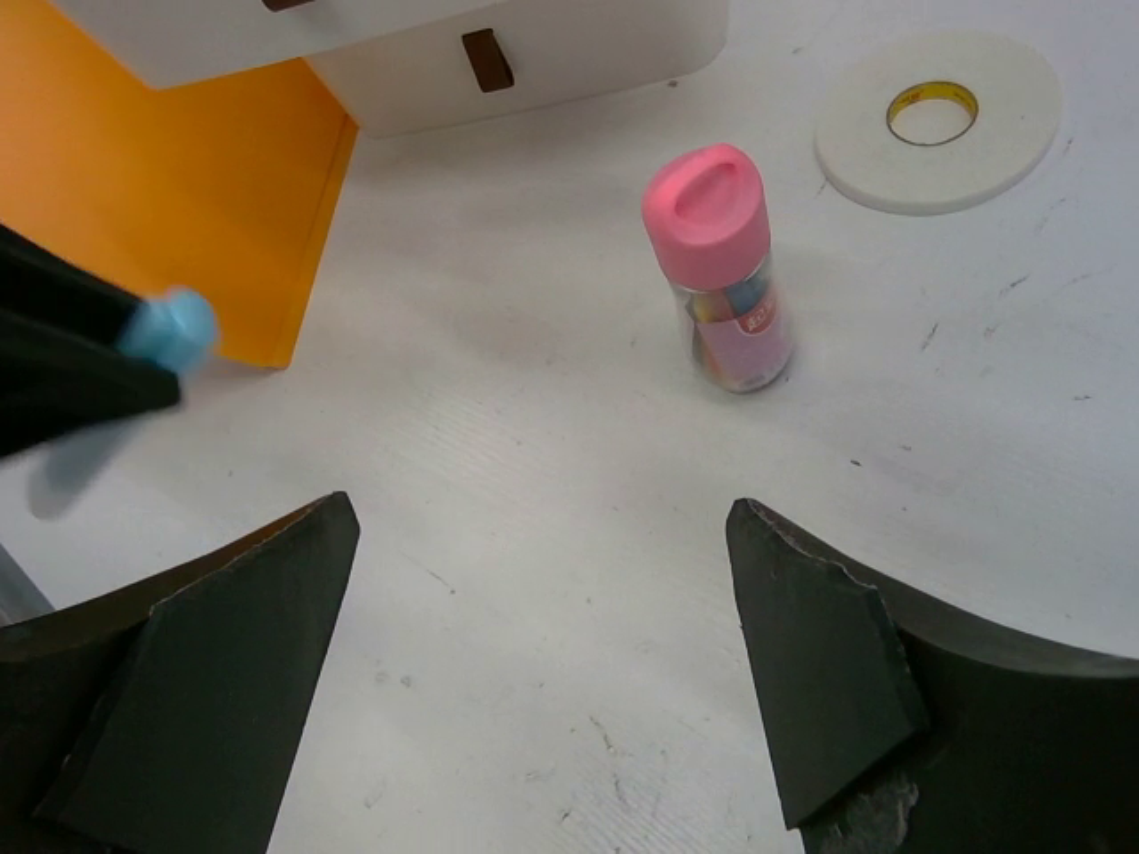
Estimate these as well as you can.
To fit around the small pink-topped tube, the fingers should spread 3.7 cm.
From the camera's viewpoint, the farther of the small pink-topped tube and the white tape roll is the white tape roll.
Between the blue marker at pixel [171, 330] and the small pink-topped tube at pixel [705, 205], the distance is 17.5 cm.
